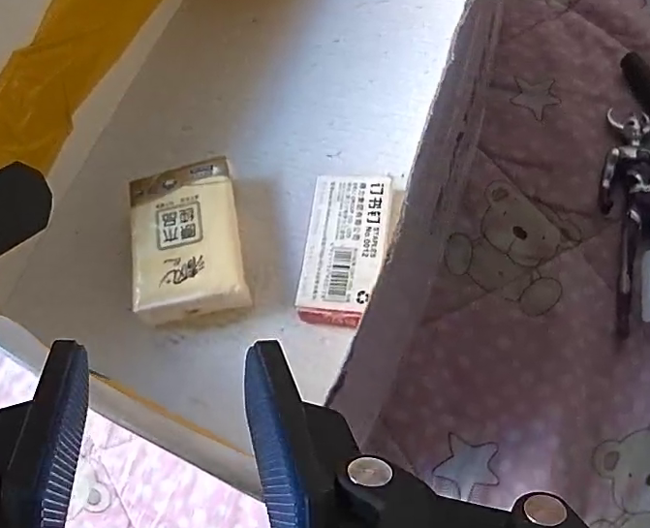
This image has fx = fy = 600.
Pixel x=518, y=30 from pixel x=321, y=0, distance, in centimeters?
12.8
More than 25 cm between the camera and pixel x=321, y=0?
yes
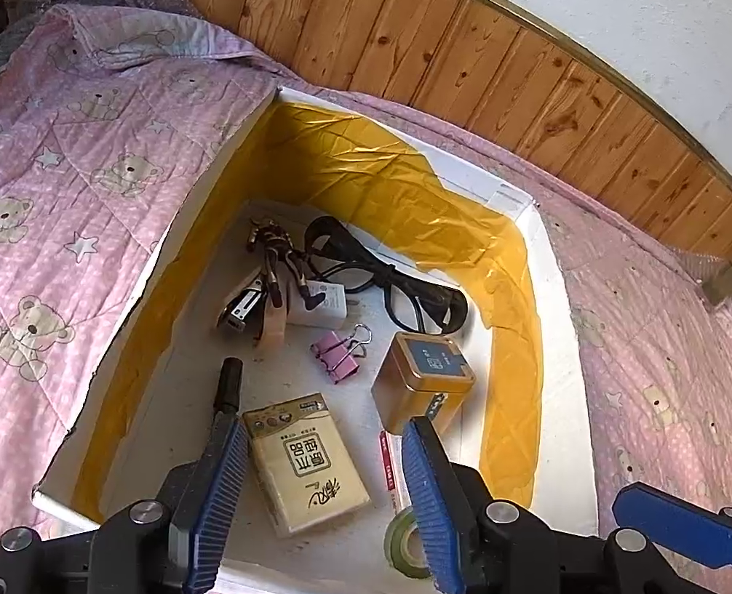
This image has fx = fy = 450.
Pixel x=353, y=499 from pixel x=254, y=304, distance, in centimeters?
14.5
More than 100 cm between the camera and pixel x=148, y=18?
no
